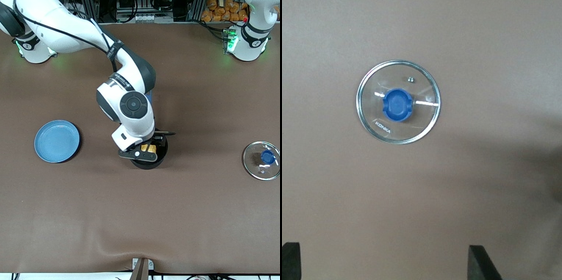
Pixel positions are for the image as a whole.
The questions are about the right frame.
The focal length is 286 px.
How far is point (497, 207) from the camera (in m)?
0.640
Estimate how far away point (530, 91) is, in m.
0.581
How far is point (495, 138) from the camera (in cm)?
60.5
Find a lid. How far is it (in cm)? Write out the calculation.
Location: (398, 113)
Edges: (356, 102), (440, 102)
Apparent size = 440 − 356 = 84 px
Real size ≈ 17.2 cm
Distance = focal length × real size ÷ apparent size = 286 × 17.2 ÷ 84 = 58.6 cm
